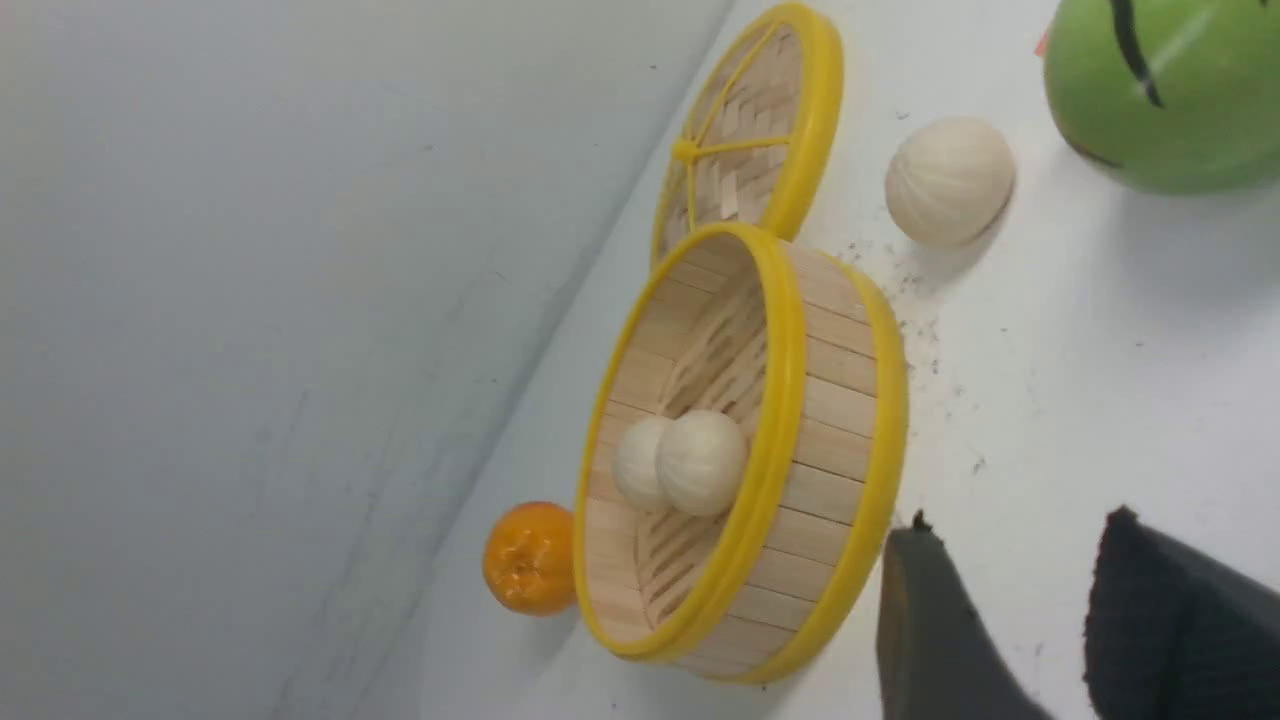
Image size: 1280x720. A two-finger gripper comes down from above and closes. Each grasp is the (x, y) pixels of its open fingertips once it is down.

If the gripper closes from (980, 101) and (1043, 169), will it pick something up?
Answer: No

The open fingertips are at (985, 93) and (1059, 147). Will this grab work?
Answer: No

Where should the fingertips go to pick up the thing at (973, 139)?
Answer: [[924, 259], [1019, 122]]

